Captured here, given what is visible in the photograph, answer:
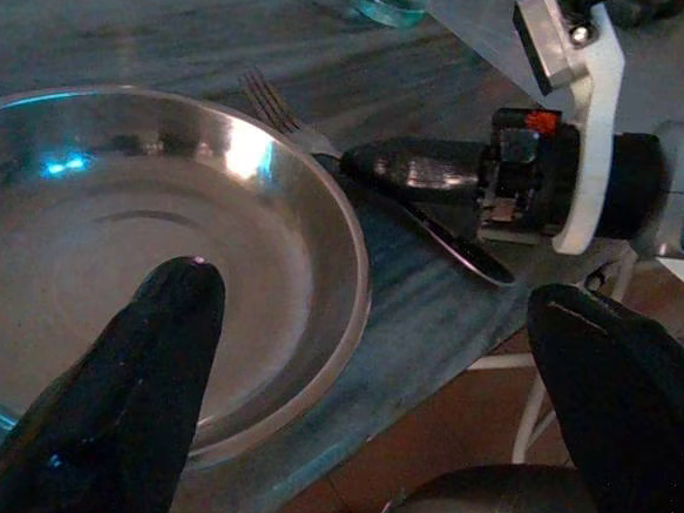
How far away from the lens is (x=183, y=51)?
28.7 cm

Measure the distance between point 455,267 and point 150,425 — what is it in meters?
0.191

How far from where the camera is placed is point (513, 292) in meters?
0.239

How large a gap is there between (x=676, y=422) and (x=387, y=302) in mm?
152

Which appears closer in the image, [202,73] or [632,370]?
[632,370]

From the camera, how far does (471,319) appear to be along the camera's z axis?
220 millimetres

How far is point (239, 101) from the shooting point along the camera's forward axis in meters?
0.269

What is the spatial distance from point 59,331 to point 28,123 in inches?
3.25

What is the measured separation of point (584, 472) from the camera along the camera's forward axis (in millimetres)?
79

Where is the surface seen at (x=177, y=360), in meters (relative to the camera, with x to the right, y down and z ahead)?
(-0.026, 0.016, 0.075)

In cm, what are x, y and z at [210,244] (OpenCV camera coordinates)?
(-5.5, -0.5, 20.0)

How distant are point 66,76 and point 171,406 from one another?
9.29 inches

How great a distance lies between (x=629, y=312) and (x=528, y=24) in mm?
158

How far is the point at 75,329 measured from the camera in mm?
165

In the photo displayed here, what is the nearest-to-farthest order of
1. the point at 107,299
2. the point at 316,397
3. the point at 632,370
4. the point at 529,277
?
the point at 632,370 < the point at 316,397 < the point at 107,299 < the point at 529,277

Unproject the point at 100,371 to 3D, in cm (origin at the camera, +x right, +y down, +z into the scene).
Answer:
(-3.2, 1.5, 6.3)

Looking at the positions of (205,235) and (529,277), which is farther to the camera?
(529,277)

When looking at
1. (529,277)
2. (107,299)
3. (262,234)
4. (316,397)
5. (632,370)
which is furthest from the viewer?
(529,277)

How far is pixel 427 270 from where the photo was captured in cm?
22.9

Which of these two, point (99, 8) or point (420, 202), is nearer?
point (420, 202)

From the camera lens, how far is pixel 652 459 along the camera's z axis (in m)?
0.064

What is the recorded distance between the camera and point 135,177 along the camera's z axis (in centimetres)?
20.5

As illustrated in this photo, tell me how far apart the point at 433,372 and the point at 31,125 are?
0.614ft
